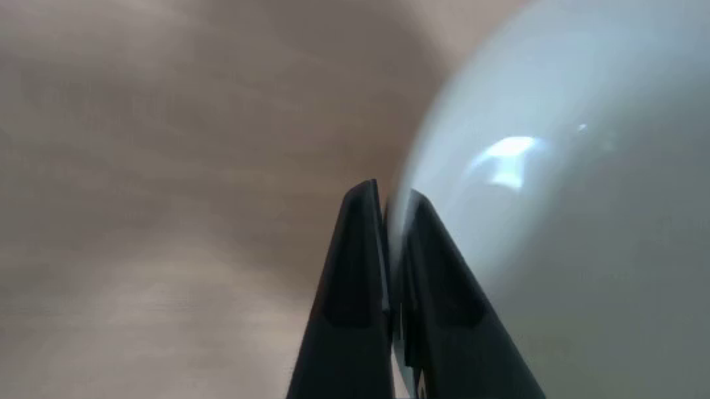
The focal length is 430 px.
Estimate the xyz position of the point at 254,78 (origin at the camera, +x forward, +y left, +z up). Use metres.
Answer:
(0.159, 0.037, 0.044)

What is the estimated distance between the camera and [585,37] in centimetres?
12.0

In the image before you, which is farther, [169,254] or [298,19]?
[298,19]

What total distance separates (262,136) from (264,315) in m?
0.063

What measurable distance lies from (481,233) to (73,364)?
0.435 feet

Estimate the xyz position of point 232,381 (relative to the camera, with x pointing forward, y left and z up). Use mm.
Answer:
(132, 38, -57)

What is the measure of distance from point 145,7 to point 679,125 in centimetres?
18.0

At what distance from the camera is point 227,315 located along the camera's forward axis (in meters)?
0.135

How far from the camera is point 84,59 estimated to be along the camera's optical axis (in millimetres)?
130

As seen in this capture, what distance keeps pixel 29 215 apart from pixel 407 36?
0.548ft

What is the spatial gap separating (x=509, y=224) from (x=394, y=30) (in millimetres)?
107

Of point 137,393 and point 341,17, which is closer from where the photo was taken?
point 137,393

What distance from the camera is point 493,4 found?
0.250 meters

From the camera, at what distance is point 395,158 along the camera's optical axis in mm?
186

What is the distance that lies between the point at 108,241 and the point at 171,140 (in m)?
0.037

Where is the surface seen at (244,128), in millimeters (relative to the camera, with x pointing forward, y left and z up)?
(153, 39, 25)

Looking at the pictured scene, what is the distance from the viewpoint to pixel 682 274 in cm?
14.9

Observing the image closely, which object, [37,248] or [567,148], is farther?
[567,148]

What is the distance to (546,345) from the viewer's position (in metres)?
0.154

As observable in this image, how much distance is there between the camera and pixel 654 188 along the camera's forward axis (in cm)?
15.0

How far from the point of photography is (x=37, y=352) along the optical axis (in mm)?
108
